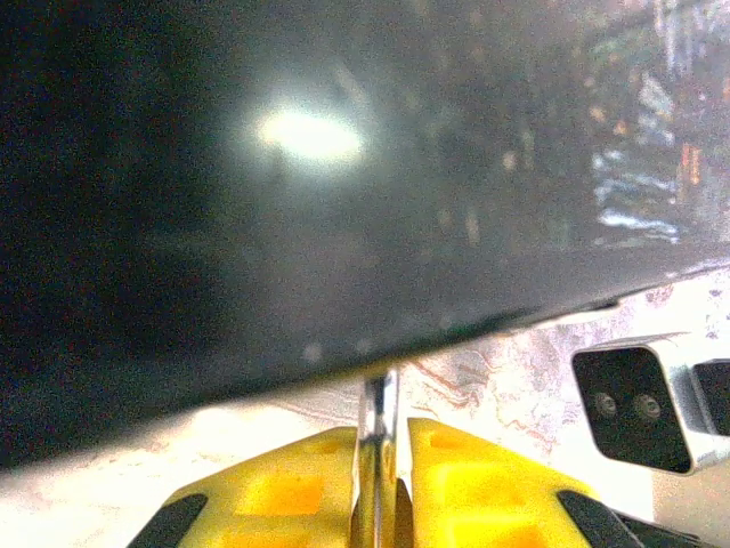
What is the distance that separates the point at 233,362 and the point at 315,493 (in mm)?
45

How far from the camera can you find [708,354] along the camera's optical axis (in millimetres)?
127

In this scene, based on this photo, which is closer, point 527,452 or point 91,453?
point 91,453

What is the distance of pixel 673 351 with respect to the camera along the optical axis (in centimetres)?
12.6

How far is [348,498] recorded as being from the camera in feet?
0.199

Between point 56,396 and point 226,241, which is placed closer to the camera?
point 56,396

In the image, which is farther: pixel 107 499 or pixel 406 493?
pixel 107 499

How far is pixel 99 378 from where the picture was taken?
88 millimetres

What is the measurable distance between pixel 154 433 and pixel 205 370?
0.017 m

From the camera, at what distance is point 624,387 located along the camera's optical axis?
0.139m

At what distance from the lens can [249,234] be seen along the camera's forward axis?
4.30 inches

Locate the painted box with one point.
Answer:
[342, 171]

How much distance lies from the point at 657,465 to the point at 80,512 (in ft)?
0.497

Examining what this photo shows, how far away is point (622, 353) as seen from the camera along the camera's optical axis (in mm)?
137

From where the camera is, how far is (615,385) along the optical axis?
14.2 cm

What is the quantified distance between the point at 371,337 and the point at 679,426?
91mm

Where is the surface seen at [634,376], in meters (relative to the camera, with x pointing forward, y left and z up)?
(0.135, -0.083, -0.031)

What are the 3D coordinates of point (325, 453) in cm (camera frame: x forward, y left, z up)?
(7.4, 0.6, -3.0)
